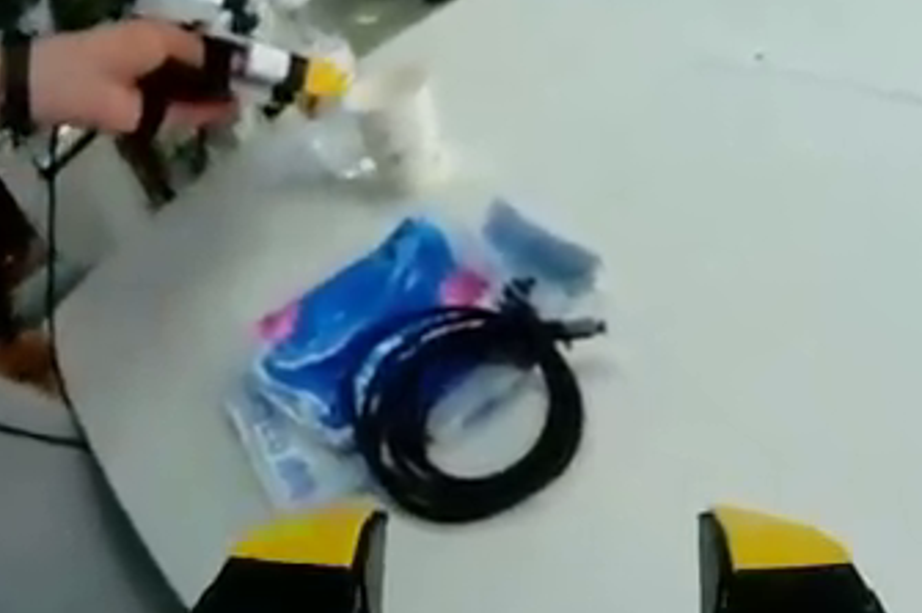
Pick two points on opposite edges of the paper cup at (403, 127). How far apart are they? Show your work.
Actual span ≈ 5.6 cm
Edge pixels: (362, 139), (436, 119)
Span in the image = √((436 − 362)² + (139 − 119)²) = 77 px
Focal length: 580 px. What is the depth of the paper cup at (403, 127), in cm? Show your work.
Depth = focal length × actual span / span in the image = 580 × 5.6 / 77 = 42.2 cm
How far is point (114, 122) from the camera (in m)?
0.294
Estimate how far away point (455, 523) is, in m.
0.234
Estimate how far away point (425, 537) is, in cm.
23.2
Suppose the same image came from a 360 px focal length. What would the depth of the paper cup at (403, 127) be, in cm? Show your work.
Depth = focal length × actual span / span in the image = 360 × 5.6 / 77 = 26.2 cm
